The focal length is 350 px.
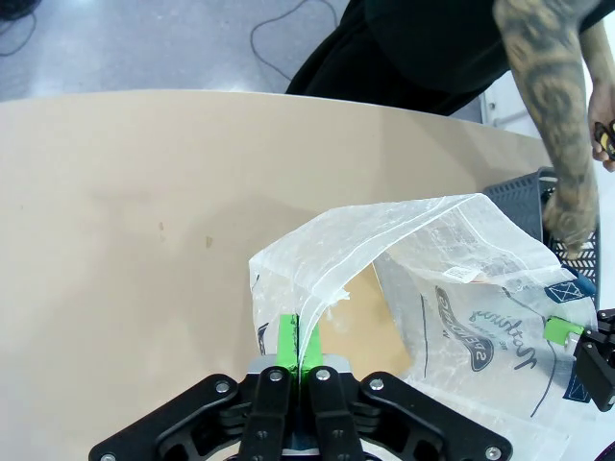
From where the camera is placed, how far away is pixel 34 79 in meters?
1.06

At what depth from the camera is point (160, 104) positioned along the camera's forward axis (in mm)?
390

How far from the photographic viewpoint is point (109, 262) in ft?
1.20

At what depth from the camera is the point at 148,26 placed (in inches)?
47.59

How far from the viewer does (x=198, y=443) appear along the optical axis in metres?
0.09

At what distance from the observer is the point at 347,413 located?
8.5 cm

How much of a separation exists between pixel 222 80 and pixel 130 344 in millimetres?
1211

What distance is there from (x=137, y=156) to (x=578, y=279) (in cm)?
45.4

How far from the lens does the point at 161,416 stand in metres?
0.08

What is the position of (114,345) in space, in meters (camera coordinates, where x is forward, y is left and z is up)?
(0.361, 0.220, -0.127)

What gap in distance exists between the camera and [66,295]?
0.34 metres

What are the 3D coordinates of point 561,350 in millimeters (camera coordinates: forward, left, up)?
(216, -212, -91)

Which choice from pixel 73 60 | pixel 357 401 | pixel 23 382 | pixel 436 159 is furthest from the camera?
pixel 73 60

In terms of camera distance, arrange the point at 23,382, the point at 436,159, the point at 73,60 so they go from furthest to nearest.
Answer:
1. the point at 73,60
2. the point at 436,159
3. the point at 23,382

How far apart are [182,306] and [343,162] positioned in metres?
0.28

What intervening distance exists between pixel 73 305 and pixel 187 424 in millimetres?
355

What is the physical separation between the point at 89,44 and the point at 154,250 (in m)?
1.34

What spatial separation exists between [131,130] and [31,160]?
0.14m

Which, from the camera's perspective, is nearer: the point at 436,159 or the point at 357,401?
the point at 357,401

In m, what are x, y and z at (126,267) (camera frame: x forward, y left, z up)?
(0.371, 0.202, -0.034)

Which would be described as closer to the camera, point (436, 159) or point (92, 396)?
point (92, 396)

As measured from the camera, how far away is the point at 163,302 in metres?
0.38
